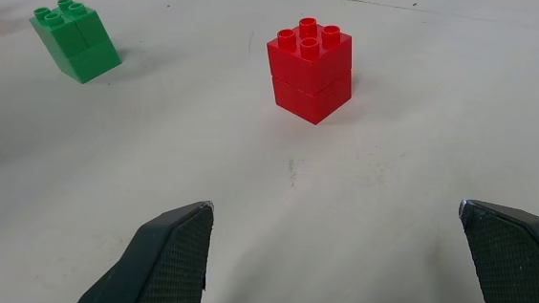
### How wide must the gripper open to fit around the small green studded plastic cube at (71, 31)? Reply in plain English.
Somewhere near 3.9 cm.

### Checking: how far is the small green studded plastic cube at (71, 31) from my camera right now? Reply in plain English.
I'd say 22.5 cm.

